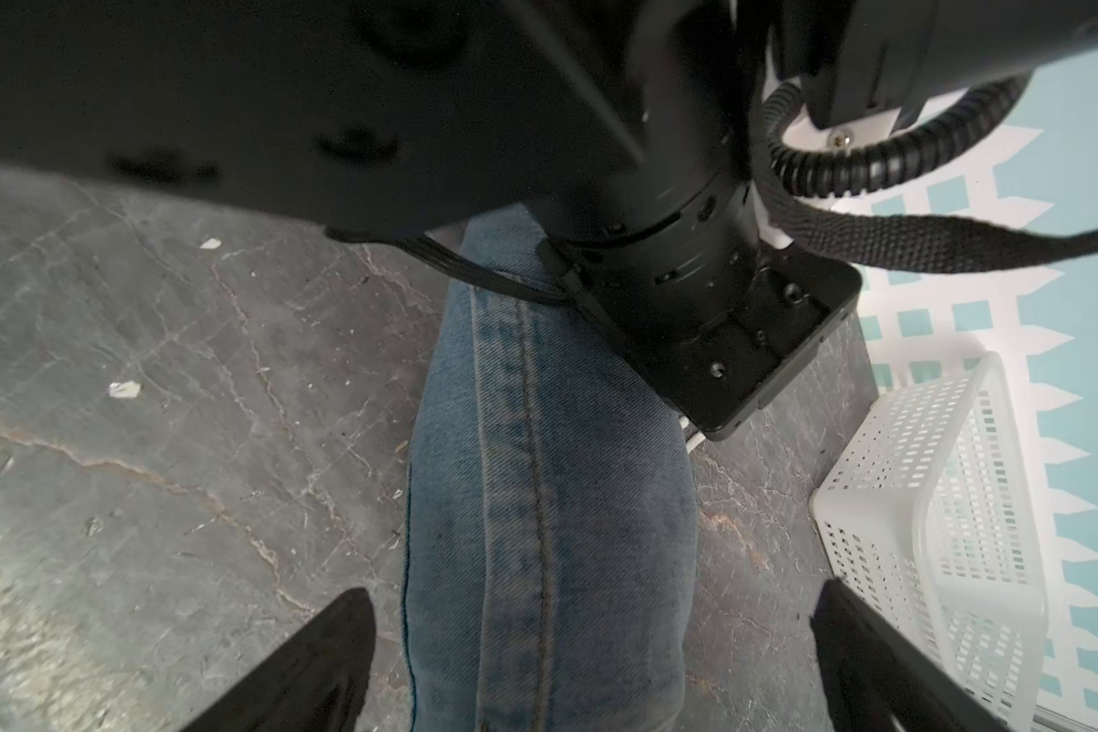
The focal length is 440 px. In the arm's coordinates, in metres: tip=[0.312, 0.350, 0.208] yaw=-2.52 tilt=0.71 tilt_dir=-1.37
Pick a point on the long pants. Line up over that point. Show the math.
Long pants: pixel (546, 498)
Where the gripper would land: (490, 514)
Error right in the image ≈ 0.002 m
Error up in the image ≈ 0.020 m
Image right, in the arm's axes = (cos(yaw), sin(yaw)) = (cos(-2.52), sin(-2.52)) = (-0.813, -0.582)
Image up, in the arm's axes = (-sin(yaw), cos(yaw)) = (0.582, -0.813)
Move = error right · image right + error up · image up = 0.002 · (-0.813, -0.582) + 0.020 · (0.582, -0.813) = (0.010, -0.017) m
Target = tip + move = (0.312, 0.350) + (0.010, -0.017) = (0.322, 0.333) m
Distance to move = √(0.010² + (-0.017)²) = 0.01972 m
Lined up already (within 0.02 m)? 0.01972 < 0.02, so yes
